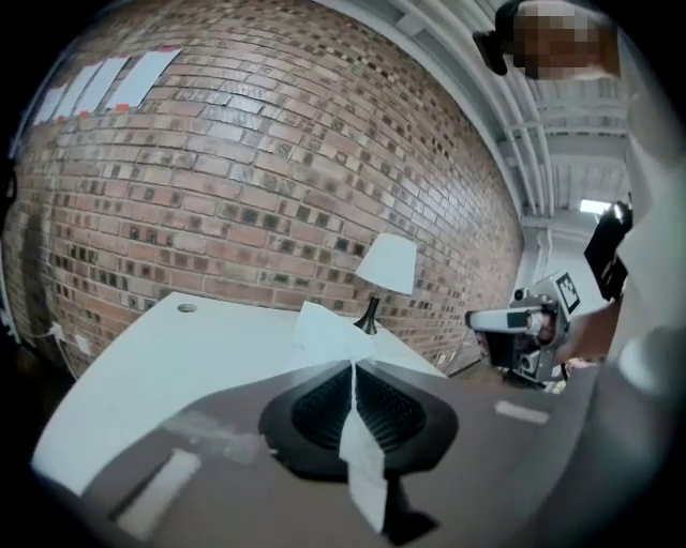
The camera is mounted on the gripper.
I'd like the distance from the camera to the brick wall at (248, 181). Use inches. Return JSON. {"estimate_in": 16.1}
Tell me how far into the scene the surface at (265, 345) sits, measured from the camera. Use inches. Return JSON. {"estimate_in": 13.5}
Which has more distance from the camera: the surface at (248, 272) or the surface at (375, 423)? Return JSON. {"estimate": "surface at (248, 272)"}
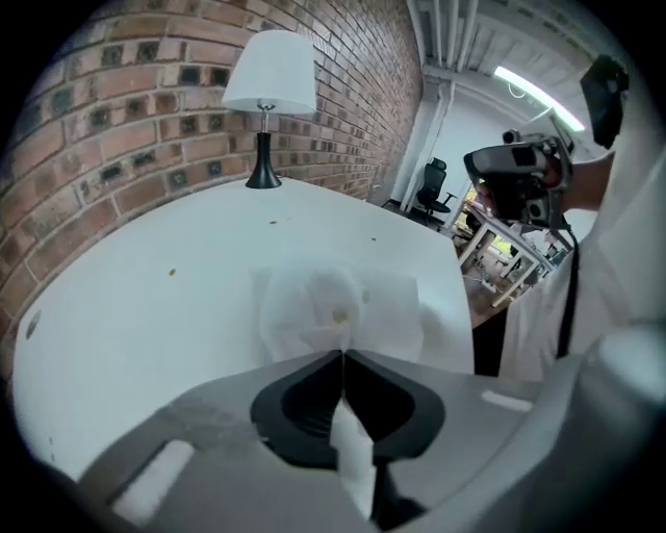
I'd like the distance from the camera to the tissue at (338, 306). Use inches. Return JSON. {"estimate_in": 5.6}
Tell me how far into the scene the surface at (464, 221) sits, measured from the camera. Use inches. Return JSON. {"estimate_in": 90.3}
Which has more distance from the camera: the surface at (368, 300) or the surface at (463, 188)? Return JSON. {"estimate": "surface at (463, 188)"}
